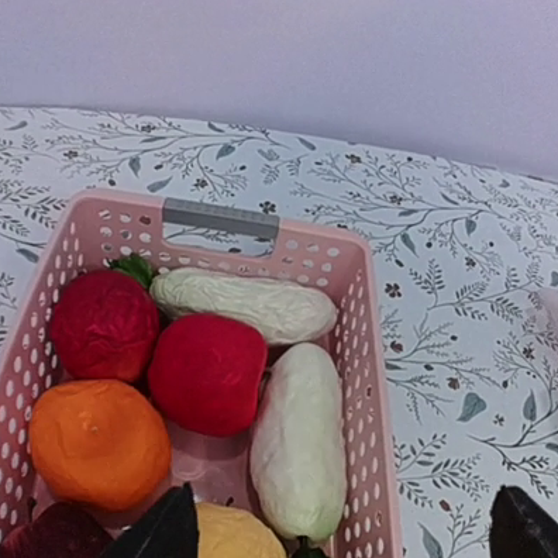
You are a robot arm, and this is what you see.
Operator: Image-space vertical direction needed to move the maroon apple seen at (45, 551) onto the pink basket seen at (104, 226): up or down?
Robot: up
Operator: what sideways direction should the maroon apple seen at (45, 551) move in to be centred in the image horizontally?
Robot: right
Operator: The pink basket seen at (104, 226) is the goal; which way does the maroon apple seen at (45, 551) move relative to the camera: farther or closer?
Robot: farther
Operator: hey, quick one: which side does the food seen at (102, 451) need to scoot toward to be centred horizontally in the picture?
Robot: right
